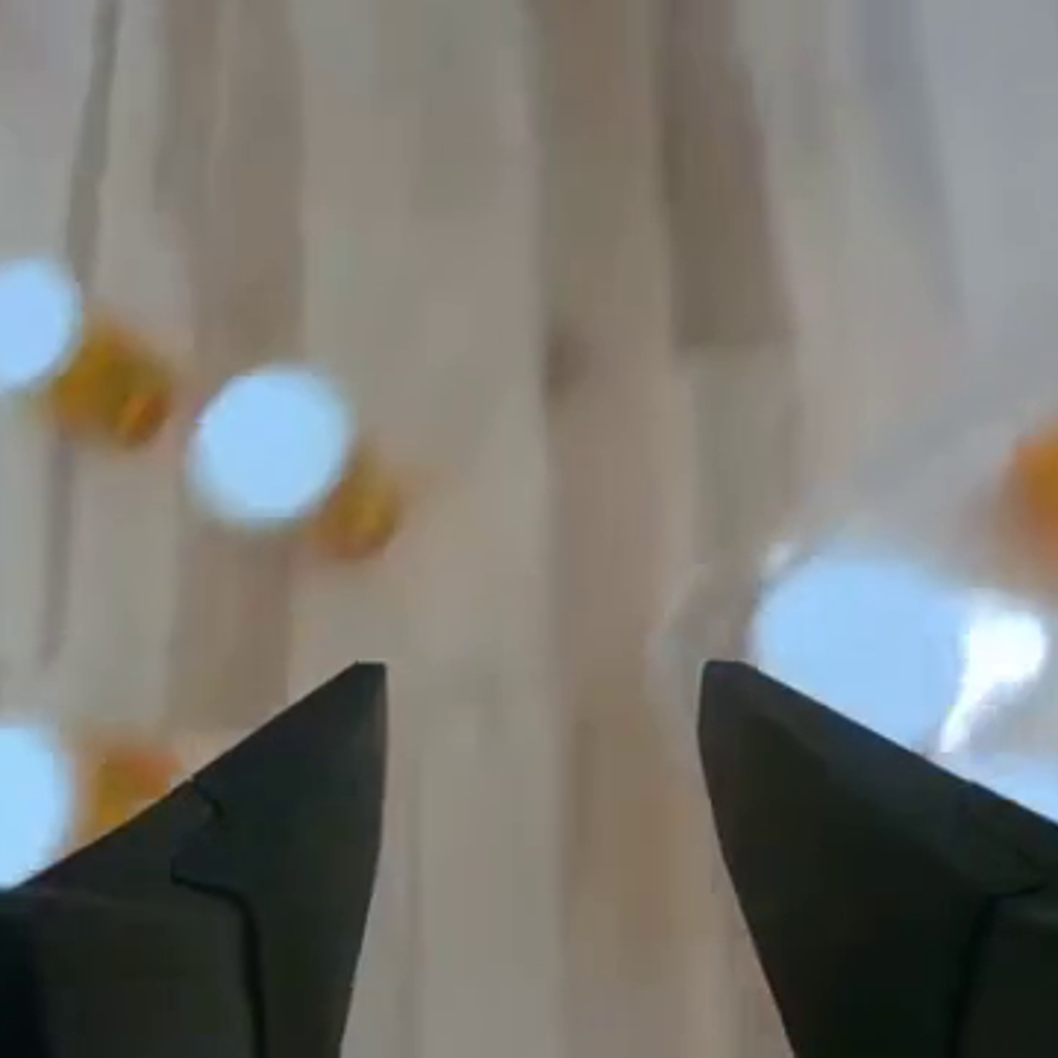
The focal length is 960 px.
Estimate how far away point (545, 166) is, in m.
0.34
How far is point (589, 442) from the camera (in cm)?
30.9
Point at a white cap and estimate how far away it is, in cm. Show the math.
Pixel: (271, 439)
Opposite edges: (271, 368), (271, 524)
Span in the image = 524 - 368 = 156 px
True span ≈ 4.5 cm
Depth = focal length * true span / span in the image = 960 * 4.5 / 156 = 27.7 cm
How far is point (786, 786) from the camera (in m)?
0.08
